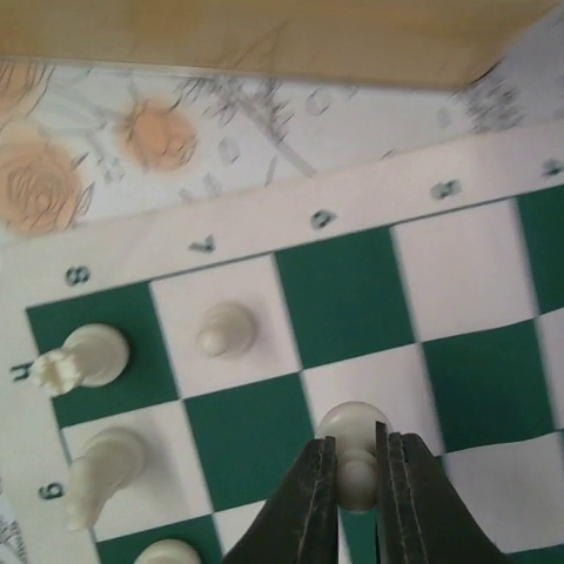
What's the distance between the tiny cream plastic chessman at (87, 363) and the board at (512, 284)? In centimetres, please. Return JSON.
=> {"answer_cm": 13}
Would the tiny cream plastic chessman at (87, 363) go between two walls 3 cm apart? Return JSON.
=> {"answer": true}
